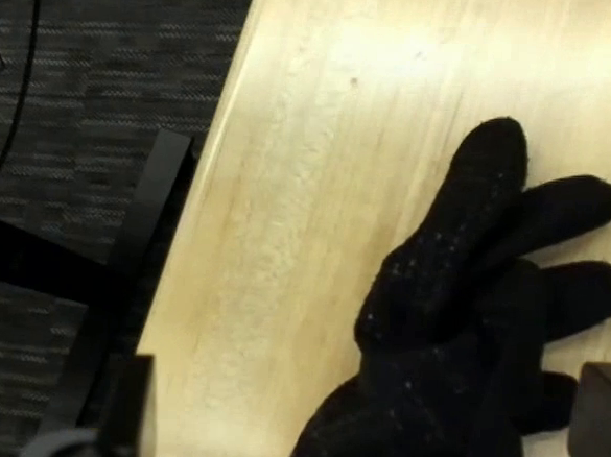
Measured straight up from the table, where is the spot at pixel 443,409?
53 millimetres
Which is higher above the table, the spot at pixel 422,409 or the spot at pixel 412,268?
the spot at pixel 422,409
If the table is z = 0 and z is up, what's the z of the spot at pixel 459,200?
27 millimetres
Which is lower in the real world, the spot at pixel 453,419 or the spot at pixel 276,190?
the spot at pixel 276,190
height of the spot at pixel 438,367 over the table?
50 millimetres
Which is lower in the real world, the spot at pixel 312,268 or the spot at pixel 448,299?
the spot at pixel 312,268
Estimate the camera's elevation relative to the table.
300 millimetres
